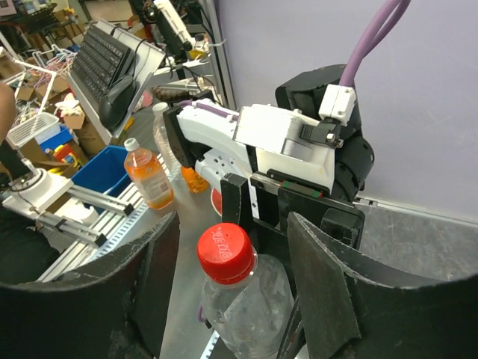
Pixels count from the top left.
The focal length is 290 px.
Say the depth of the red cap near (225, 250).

0.151 m.

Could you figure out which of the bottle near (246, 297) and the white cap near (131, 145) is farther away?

The white cap.

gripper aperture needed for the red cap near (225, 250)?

0.028 m.

